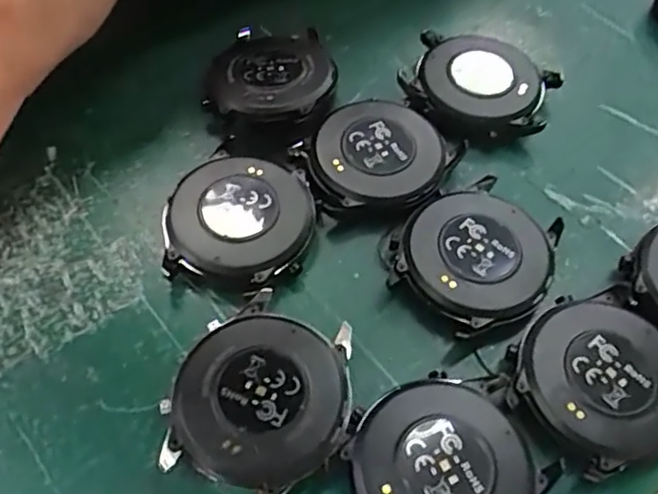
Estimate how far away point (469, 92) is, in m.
0.23
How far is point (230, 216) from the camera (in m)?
0.19
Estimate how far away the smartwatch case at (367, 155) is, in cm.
21.2
